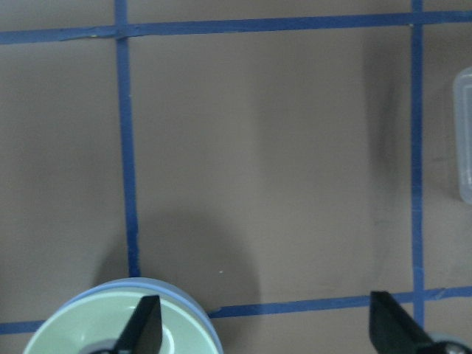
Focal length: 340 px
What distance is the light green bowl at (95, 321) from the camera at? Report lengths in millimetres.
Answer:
270 millimeters
